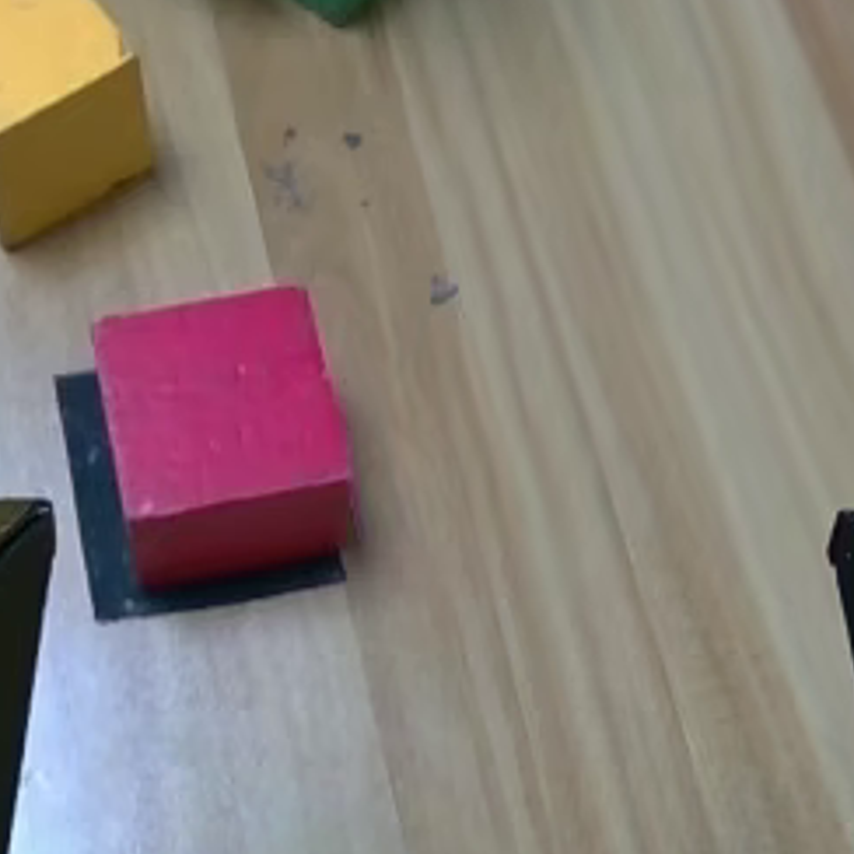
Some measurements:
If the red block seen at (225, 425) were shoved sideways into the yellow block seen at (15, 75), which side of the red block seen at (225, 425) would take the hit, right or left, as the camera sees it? left
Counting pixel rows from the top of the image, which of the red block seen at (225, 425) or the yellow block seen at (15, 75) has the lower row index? the yellow block
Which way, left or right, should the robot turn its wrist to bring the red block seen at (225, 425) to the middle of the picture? left
